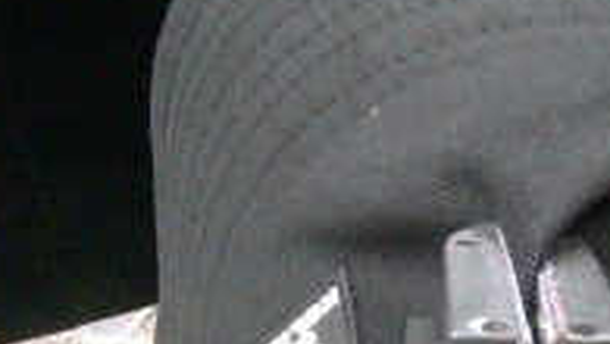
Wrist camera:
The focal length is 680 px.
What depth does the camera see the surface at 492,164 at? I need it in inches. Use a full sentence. The surface at 492,164 sits 4.1 in from the camera.
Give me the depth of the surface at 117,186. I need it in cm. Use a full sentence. From the viewpoint of this photo, the surface at 117,186 is 122.7 cm away.
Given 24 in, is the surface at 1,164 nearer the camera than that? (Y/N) N
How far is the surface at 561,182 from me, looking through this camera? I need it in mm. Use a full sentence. In camera coordinates, the surface at 561,182 has a depth of 96 mm.
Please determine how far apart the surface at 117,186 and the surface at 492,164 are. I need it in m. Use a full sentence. Going straight from the surface at 117,186 to the surface at 492,164 covers 1.171 m.
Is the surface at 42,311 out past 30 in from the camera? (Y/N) Y
